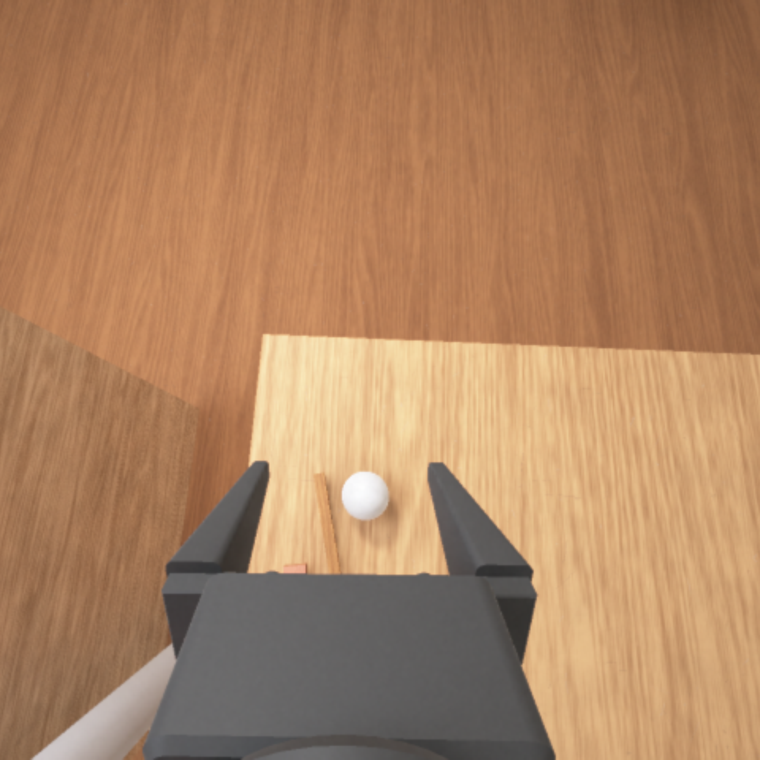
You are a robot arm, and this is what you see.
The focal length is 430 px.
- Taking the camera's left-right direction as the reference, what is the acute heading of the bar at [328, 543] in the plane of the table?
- Approx. 79°.
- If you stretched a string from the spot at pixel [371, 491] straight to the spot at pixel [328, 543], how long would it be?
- Approx. 90 millimetres.
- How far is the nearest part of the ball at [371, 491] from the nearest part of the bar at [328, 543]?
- Approx. 20 millimetres.
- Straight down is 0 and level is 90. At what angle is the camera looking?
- Approx. 15°.
